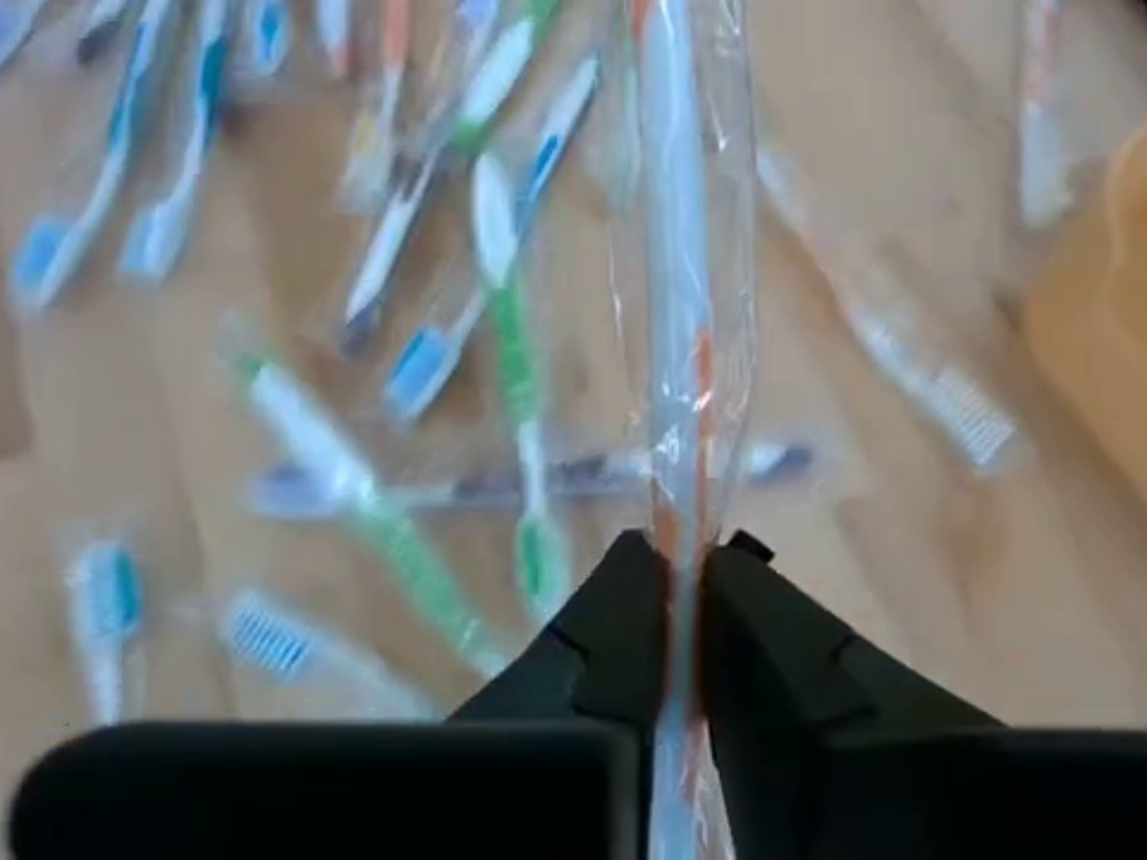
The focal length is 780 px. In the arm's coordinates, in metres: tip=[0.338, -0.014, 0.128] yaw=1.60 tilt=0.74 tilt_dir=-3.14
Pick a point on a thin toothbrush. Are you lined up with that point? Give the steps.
Thin toothbrush: at (543, 553)
Where the gripper would land if it went straight down: (627, 661)
Gap right in the picture ≈ -0.027 m
Gap up in the picture ≈ 0.034 m
Picture right, in the arm's axes = (cos(yaw), sin(yaw)) = (cos(1.60), sin(1.60)) = (-0.029, 1.000)
Picture up, in the arm's axes = (-sin(yaw), cos(yaw)) = (-1.000, -0.029)
Move = gap right × picture right + gap up × picture up = -0.027 × (-0.029, 1.000) + 0.034 × (-1.000, -0.029) = (-0.033, -0.028) m
Goal = tip + move = (0.338, -0.014) + (-0.033, -0.028) = (0.305, -0.042) m
Distance to move = √((-0.033)² + (-0.028)²) = 0.043 m
Lined up (within 0.02 m)? 0.043 ≥ 0.02, so no
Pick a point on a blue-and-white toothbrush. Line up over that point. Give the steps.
Blue-and-white toothbrush: at (426, 361)
Where the gripper would land if it went straight down: (627, 661)
Gap right in the picture ≈ -0.068 m
Gap up in the picture ≈ 0.098 m
Picture right, in the arm's axes = (cos(yaw), sin(yaw)) = (cos(1.60), sin(1.60)) = (-0.029, 1.000)
Picture up, in the arm's axes = (-sin(yaw), cos(yaw)) = (-1.000, -0.029)
Move = gap right × picture right + gap up × picture up = -0.068 × (-0.029, 1.000) + 0.098 × (-1.000, -0.029) = (-0.096, -0.071) m
Goal = tip + move = (0.338, -0.014) + (-0.096, -0.071) = (0.242, -0.085) m
Distance to move = √((-0.096)² + (-0.071)²) = 0.119 m
Lined up to begin with (within 0.02 m)? 0.119 ≥ 0.02, so no
